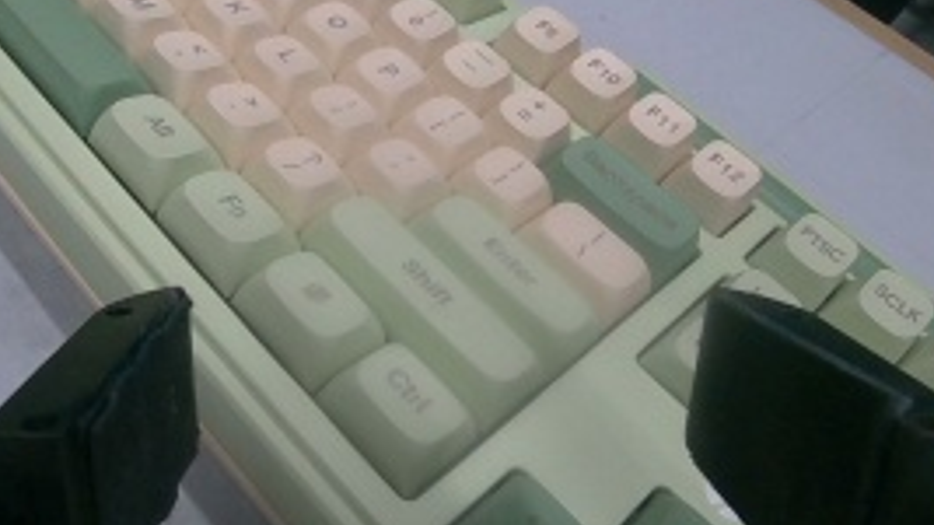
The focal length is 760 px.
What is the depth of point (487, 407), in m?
0.13
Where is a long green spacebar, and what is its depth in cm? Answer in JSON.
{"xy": [82, 75], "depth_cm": 14.8}
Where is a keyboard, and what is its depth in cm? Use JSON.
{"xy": [288, 127], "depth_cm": 15.6}
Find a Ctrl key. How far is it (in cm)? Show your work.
Pixel: (386, 400)
Endpoints: (355, 365), (445, 467)
Span in the image = √((445 - 355)² + (467 - 365)²) = 136 px
True span ≈ 2.2 cm
Depth = focal length × true span / span in the image = 760 × 2.2 / 136 = 12.3 cm
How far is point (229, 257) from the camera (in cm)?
13.4
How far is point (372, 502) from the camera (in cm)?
11.9
